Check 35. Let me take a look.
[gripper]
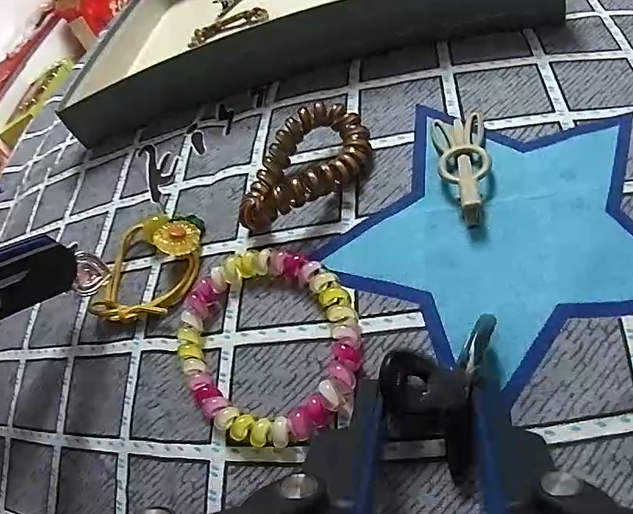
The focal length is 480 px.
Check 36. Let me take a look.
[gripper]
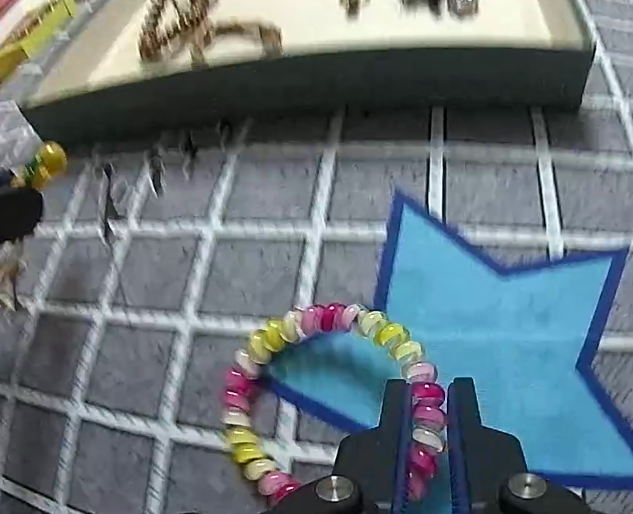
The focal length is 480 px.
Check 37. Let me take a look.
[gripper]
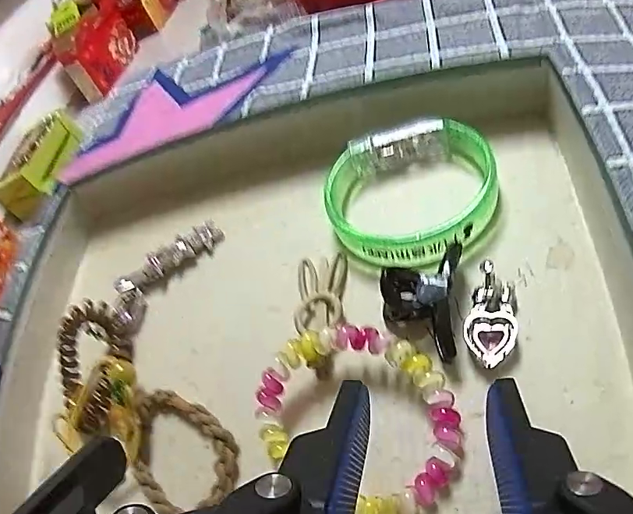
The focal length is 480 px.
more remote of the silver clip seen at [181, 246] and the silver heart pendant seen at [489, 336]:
the silver clip
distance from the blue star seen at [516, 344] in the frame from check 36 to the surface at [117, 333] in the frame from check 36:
14.6 centimeters
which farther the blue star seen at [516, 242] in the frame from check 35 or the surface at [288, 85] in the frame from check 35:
the surface at [288, 85] in the frame from check 35
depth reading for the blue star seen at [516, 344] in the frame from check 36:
13.9 centimeters
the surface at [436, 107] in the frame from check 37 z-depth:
21.5 centimeters
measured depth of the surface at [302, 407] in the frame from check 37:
17.1 centimeters
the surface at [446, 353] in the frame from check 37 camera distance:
15.3 centimeters
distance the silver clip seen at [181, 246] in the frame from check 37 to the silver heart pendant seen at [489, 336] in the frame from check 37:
15.7 centimeters
